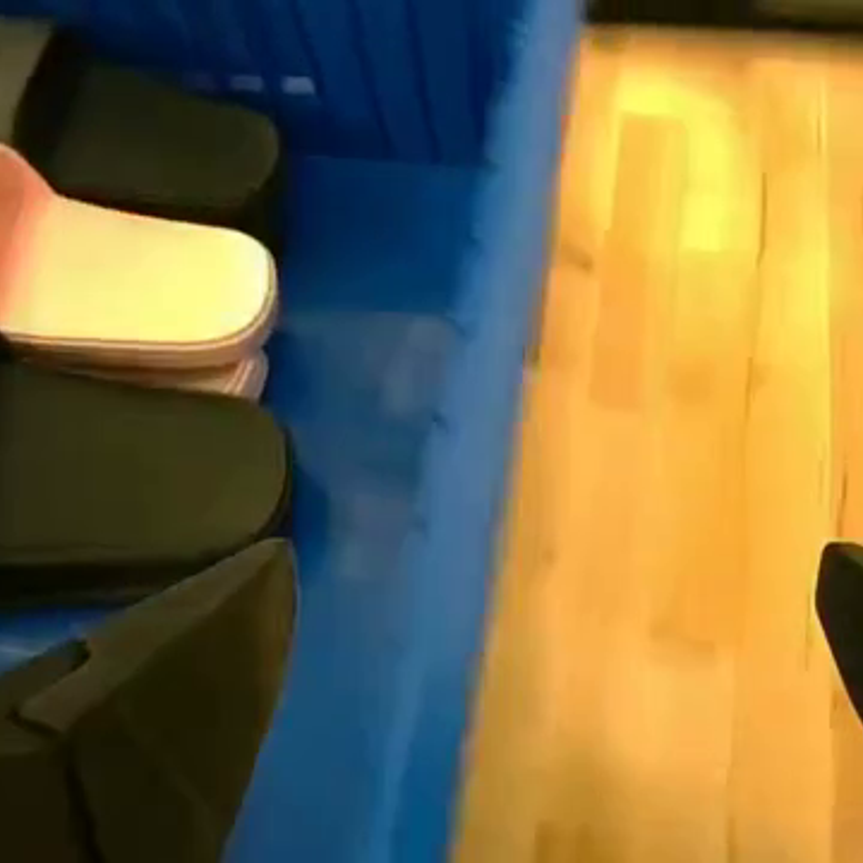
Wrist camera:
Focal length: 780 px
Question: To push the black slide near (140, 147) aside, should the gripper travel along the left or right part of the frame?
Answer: left

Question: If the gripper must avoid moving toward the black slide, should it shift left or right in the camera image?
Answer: right

